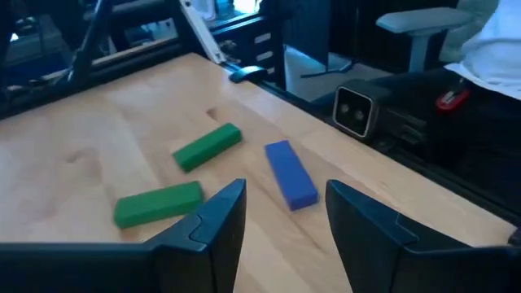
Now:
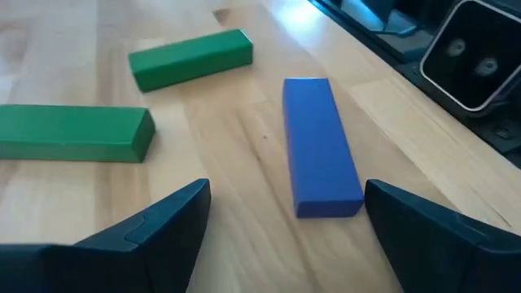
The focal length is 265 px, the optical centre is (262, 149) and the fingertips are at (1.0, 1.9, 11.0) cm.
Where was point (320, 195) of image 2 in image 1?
[298, 195]
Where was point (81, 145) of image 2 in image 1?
[173, 206]
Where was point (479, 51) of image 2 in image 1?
[354, 108]
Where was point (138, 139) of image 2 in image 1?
[200, 196]
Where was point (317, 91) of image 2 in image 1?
[283, 147]
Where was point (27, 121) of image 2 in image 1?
[135, 204]
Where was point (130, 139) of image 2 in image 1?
[197, 197]
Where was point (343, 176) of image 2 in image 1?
[305, 184]
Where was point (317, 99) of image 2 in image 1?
[285, 151]
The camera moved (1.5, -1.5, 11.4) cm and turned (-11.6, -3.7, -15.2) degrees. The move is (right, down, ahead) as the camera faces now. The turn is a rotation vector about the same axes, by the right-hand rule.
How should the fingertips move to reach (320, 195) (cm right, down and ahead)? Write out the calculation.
Same point in image 1: (298, 195)
Lens distortion: small
Corrected for the turn = (298, 195) rotated by (11.6, 3.7, 15.2) degrees = (308, 152)
Parallax in y = 152 - 195 = -43 px
Pixels from centre = 152 - 149 = 3 px
Depth = (focal length * move down - pixels from centre * move ahead) / parallax = (265 * (-1.5) - 3 * 11.4) / (-43) = (-397.5 - 34.2) / (-43) = -431.7 / (-43) = 10.0 cm
Right of the camera = (x - centre x) * depth / focal length = (320 - 262) * 10.0 / 265 = 2.2 cm
Down from the camera = (y - centre y) * depth / focal length = (195 - 149) * 10.0 / 265 = 1.7 cm
From the fingertips = (right, down, depth) - fingertips = (2.2, 1.7, 10.0) - (1.0, 1.9, 11.0) = (1.2, -0.2, -1.0) cm
Between the fingers? yes
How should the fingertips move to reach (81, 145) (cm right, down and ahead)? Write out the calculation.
Same point in image 1: (173, 206)
Lens distortion: small
Corrected for the turn = (173, 206) rotated by (11.6, 3.7, 15.2) degrees = (188, 129)
Parallax in x = 188 - 81 = 107 px
Pixels from centre = 188 - 262 = -74 px
Depth = (focal length * move right - pixels from centre * move ahead) / parallax = (265 * 1.5 - (-74) * 11.4) / 107 = (397.5 - (-843.6)) / 107 = 1241.1 / 107 = 11.6 cm
Right of the camera = (x - centre x) * depth / focal length = (81 - 262) * 11.6 / 265 = -7.9 cm
Down from the camera = (y - centre y) * depth / focal length = (145 - 149) * 11.6 / 265 = -0.2 cm
From the fingertips = (right, down, depth) - fingertips = (-7.9, -0.2, 11.6) - (1.0, 1.9, 11.0) = (-8.9, -2.1, 0.6) cm
Between the fingers? no
